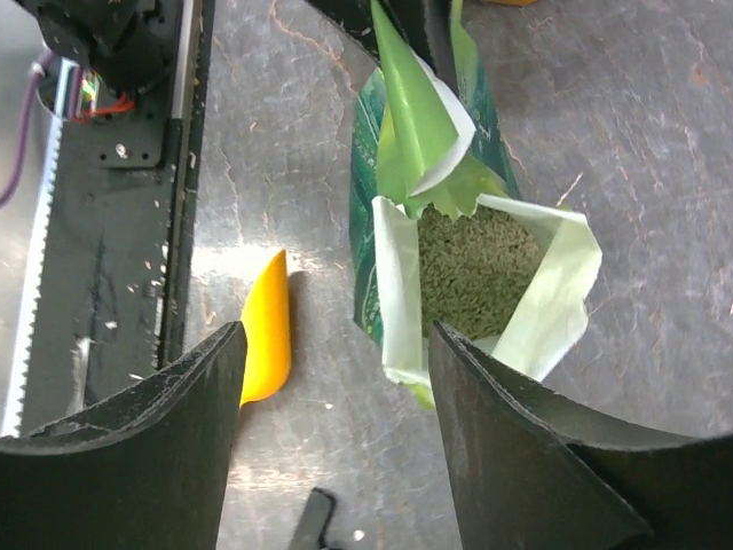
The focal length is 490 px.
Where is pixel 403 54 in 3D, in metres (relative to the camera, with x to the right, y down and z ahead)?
(0.010, -0.062, 0.140)

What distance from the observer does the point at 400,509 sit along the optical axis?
1.239 feet

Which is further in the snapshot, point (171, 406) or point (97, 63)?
point (97, 63)

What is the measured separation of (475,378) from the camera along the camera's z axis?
100mm

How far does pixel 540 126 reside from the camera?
0.435m

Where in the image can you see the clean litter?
(472, 269)

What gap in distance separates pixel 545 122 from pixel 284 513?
0.391 m

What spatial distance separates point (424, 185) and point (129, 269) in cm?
36.1

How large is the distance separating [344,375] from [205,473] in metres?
0.301

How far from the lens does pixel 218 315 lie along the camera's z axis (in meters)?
0.414

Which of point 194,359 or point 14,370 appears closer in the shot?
point 194,359

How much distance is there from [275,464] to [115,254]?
0.751ft

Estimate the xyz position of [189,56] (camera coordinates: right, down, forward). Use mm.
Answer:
(-170, -209, 463)

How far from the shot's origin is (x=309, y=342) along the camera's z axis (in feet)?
1.333

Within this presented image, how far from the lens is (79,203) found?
1.427 ft

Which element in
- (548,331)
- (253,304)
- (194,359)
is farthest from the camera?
(253,304)

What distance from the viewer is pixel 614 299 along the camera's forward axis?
1.320 feet

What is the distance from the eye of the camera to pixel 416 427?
38.9cm
